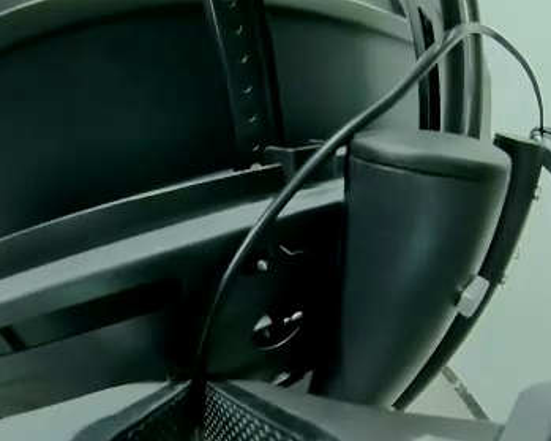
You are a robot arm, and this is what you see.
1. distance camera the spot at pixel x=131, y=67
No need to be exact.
4 in
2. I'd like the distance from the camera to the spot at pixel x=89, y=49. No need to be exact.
3 in
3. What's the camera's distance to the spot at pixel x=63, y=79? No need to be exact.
3 in
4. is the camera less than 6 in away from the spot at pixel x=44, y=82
yes
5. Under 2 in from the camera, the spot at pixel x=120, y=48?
no
